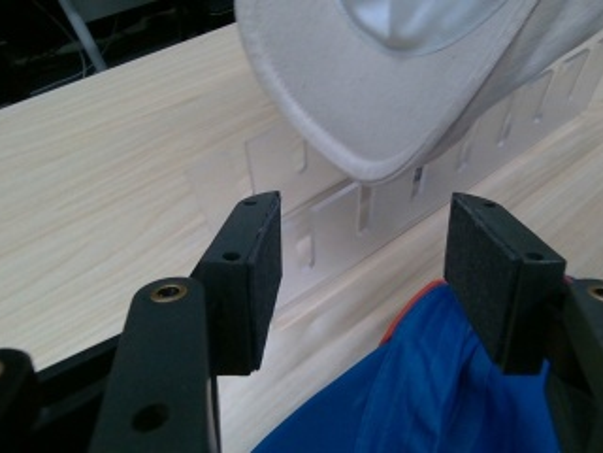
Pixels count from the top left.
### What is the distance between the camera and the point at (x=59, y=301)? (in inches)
10.2 in

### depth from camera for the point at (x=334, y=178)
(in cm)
28.5 cm

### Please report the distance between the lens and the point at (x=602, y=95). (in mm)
323 mm

